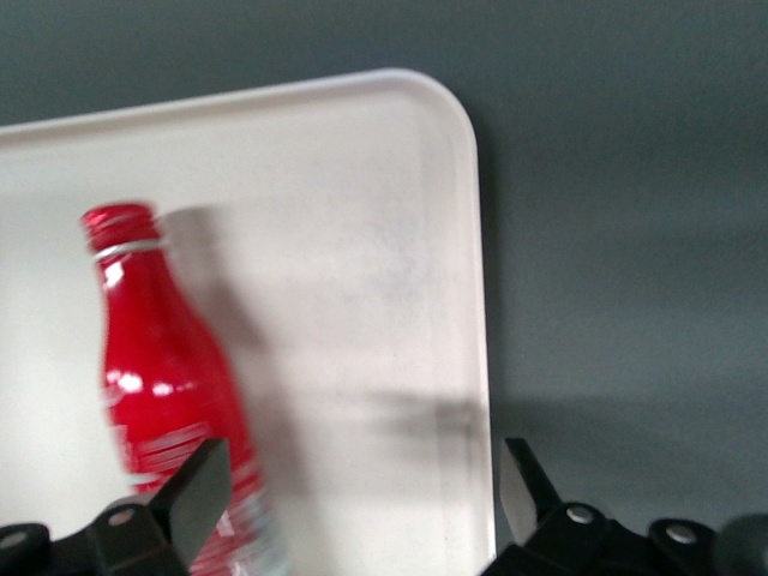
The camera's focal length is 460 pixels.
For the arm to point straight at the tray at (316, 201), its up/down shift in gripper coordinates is 85 mm up.
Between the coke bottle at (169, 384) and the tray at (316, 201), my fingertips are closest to the coke bottle.
